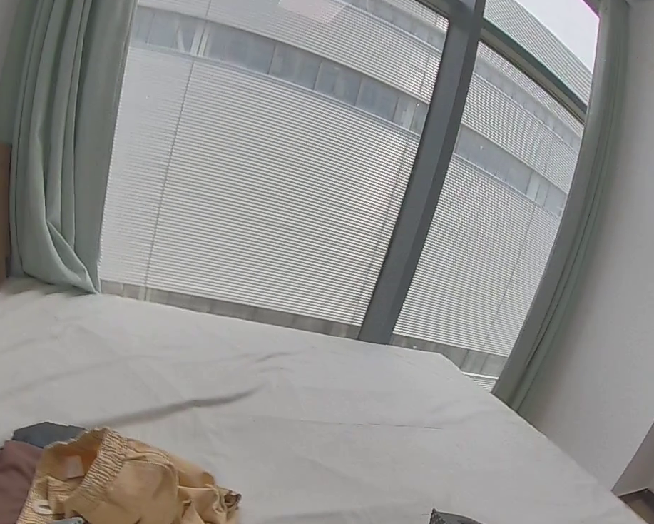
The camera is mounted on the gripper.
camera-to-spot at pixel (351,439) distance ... 0.8 m
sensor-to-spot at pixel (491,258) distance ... 2.0 m
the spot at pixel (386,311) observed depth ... 1.7 m
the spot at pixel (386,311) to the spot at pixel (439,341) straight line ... 0.4 m
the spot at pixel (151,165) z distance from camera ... 1.3 m
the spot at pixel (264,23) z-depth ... 1.4 m
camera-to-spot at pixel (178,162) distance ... 1.3 m
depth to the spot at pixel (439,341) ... 1.9 m
